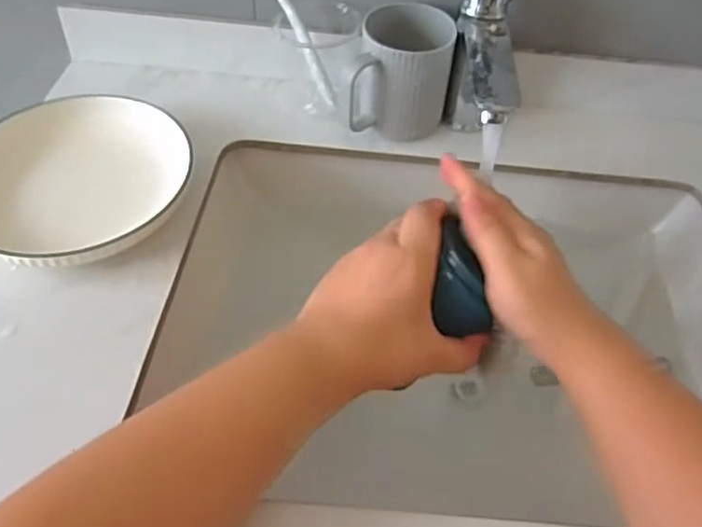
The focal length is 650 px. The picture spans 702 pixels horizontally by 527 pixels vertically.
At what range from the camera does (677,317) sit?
0.57m

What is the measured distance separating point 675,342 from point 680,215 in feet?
0.38

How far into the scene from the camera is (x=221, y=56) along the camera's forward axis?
64.3 centimetres

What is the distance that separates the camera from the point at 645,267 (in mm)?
601

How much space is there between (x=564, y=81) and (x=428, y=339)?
1.075 feet

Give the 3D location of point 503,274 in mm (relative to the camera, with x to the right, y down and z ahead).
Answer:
(98, 5, 419)

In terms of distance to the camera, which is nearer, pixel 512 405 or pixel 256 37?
pixel 512 405

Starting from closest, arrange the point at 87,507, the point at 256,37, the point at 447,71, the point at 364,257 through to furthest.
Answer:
the point at 87,507 → the point at 364,257 → the point at 447,71 → the point at 256,37

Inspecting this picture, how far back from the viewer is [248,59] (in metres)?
0.64

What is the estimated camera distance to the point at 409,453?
503 millimetres

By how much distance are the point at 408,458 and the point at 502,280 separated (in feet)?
0.52

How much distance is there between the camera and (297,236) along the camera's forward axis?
66.8 centimetres

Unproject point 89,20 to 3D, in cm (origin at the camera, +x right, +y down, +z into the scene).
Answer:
(-25.6, -24.1, 62.5)

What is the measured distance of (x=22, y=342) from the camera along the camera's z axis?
47.1 centimetres

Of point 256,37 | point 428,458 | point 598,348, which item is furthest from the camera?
point 256,37

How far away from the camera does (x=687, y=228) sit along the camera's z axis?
1.906 ft

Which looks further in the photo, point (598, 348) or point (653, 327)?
point (653, 327)

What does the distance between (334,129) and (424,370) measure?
26.6 cm

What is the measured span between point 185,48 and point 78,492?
44.2 cm

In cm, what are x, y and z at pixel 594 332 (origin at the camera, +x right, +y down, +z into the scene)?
(14.7, 3.9, 39.7)

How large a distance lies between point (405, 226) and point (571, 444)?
0.644ft

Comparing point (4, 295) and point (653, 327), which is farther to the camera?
point (653, 327)

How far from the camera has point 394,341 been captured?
42.3cm
